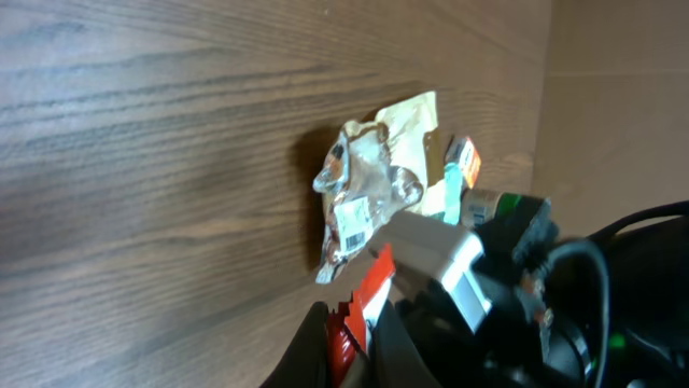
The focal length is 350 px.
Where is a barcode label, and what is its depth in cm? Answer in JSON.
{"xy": [352, 215], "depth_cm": 33.0}
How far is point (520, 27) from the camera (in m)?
0.68
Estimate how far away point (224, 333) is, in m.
0.27
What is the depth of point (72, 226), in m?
0.19
